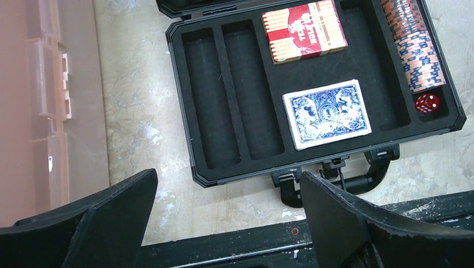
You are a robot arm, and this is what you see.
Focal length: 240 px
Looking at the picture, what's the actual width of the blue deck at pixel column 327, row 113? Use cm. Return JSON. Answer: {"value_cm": 6.5}
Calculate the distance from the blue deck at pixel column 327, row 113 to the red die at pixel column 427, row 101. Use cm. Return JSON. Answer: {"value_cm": 13.4}
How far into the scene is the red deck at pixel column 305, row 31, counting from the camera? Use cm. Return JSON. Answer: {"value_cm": 29.1}
